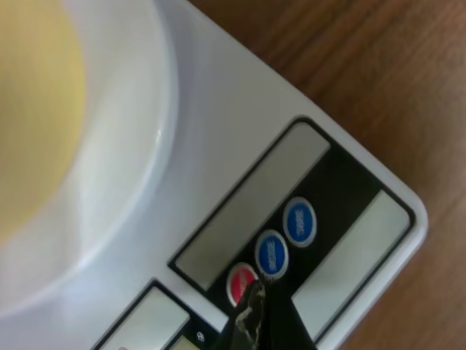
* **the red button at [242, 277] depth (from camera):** 10.9 centimeters
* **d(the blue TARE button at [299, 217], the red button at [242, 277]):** 2.8 centimeters
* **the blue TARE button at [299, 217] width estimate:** 1.1 centimeters
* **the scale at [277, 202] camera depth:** 11.1 centimeters
